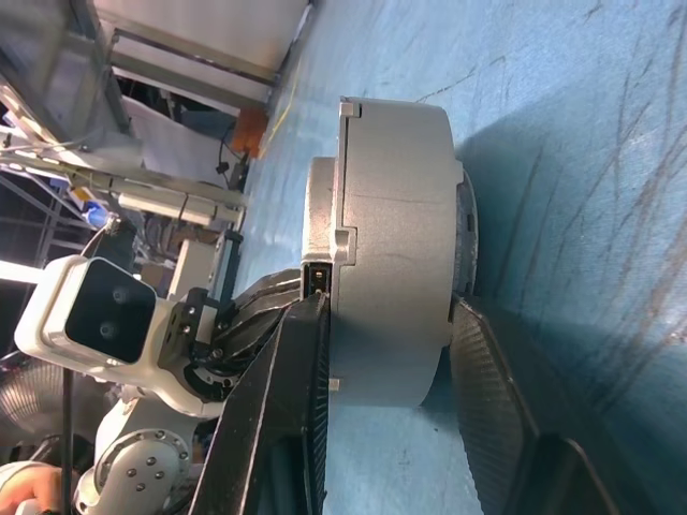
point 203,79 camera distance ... 0.940m.
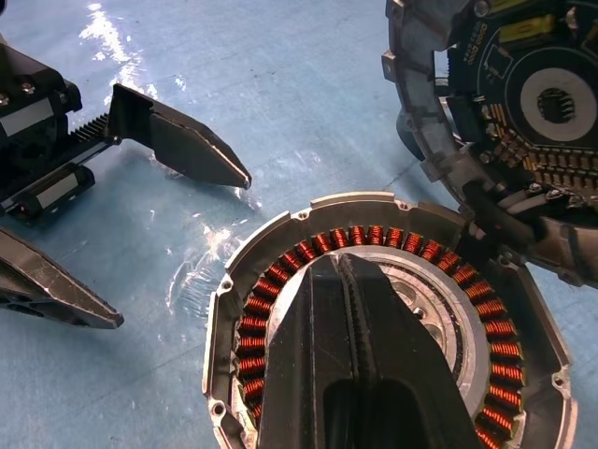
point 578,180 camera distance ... 0.078m.
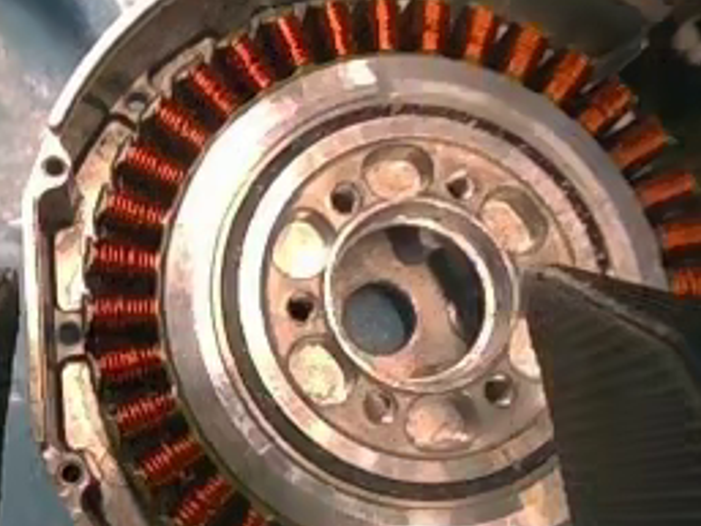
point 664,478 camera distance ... 0.085m.
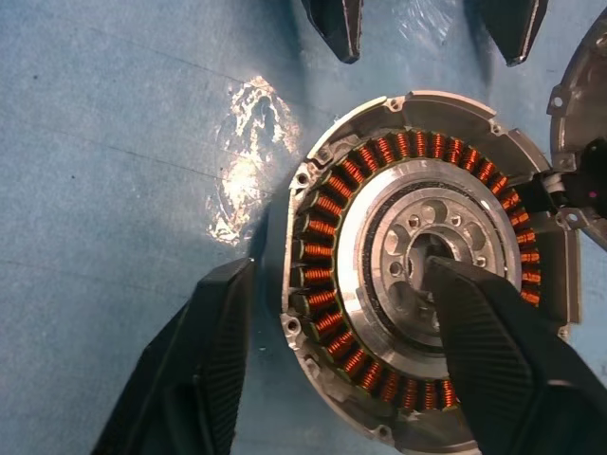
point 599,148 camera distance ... 0.114m.
